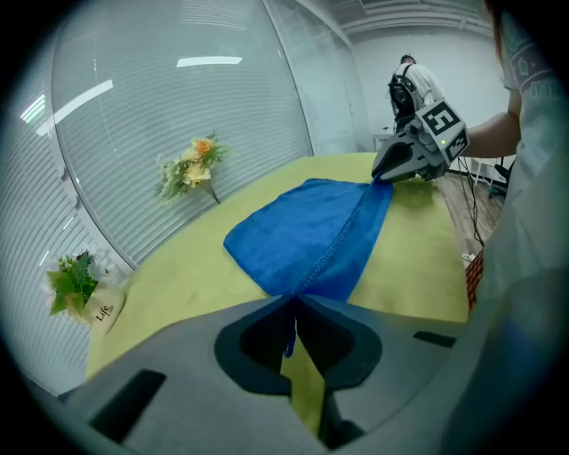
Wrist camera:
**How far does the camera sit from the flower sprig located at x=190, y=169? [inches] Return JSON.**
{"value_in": 12.5}

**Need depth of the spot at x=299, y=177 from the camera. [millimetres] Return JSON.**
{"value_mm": 437}

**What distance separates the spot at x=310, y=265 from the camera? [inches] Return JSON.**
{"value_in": 6.0}

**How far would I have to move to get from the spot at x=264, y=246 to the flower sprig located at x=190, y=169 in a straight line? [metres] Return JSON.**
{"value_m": 0.334}

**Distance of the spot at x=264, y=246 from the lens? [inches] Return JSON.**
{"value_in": 7.8}

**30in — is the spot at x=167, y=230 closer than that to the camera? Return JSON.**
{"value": true}

